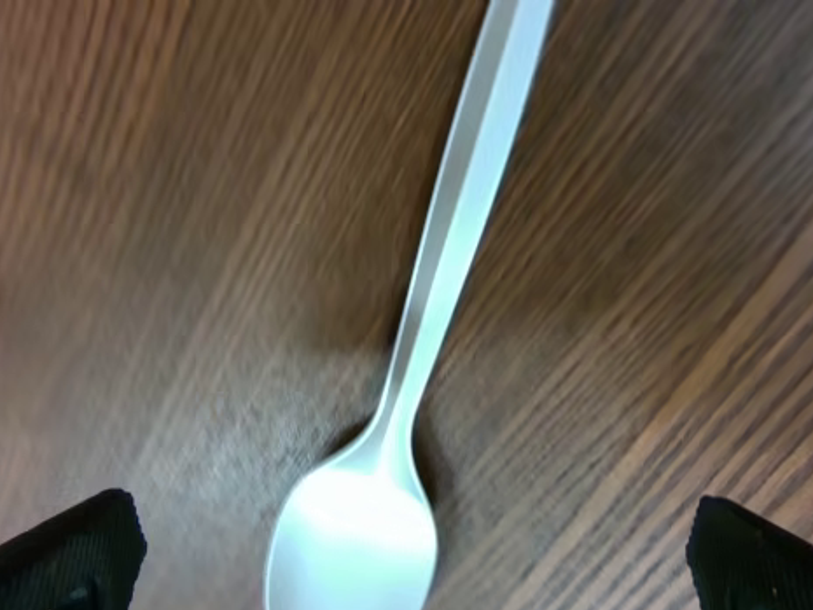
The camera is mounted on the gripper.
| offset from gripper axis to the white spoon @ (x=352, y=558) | 15 mm to the left; 38 mm down |
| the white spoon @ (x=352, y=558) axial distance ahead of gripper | 26 mm |
